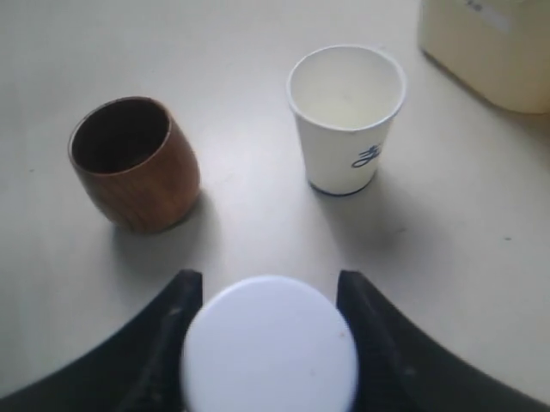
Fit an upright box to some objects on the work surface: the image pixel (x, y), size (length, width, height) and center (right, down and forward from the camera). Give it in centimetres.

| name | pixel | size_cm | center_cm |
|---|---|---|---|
| white paper cup | [344, 100] | [7.3, 7.1, 8.6] | [4.7, -5.2, 29.4] |
| brown wooden cup | [131, 158] | [7.2, 6.8, 8.0] | [-9.1, -2.3, 29.9] |

